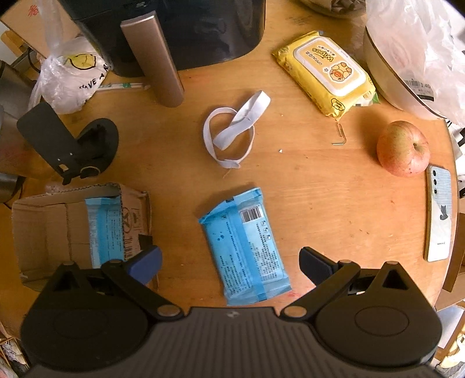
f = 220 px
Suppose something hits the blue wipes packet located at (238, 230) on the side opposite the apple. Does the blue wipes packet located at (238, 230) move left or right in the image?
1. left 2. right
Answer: 2. right
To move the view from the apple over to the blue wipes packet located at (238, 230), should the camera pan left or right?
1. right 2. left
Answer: 2. left
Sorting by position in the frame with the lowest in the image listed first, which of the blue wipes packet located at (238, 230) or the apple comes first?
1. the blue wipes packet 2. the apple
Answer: 1. the blue wipes packet
